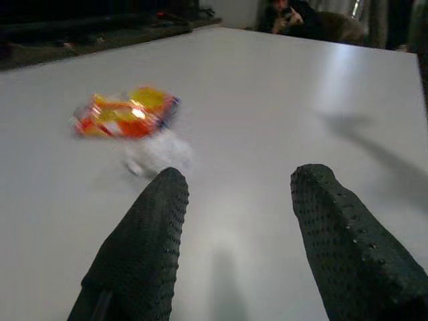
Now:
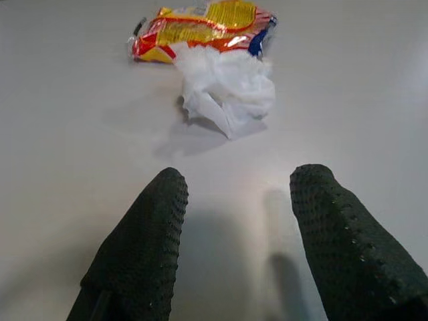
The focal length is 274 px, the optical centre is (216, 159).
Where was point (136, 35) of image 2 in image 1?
[76, 117]
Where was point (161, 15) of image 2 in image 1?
[94, 101]
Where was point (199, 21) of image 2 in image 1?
[124, 106]
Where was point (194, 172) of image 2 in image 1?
hidden
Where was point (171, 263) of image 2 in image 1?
on the gripper
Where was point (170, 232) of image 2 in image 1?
on the gripper
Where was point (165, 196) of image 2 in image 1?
on the gripper
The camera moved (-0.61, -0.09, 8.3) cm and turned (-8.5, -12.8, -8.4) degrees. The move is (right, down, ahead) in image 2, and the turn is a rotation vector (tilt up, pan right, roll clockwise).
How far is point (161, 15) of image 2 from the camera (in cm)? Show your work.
Same point in image 1: (94, 101)
Lens distortion: small
With the camera's turn undone = (94, 101) rotated by (8.5, 12.8, 8.4) degrees = (170, 50)
Shift in y = 50 − 15 = 35 px
Pixels from centre = 50 − 159 = -109 px
Depth = (focal length × move down − pixels from centre × move ahead) / shift = (274 × (-0.09) − (-109) × 8.3) / 35 = (-24.66 − (-904.7)) / 35 = 880.04 / 35 = 25.1 cm
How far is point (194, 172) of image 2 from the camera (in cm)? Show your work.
Same point in image 1: hidden, so can't triangulate
Depth ≈ 15.0 cm
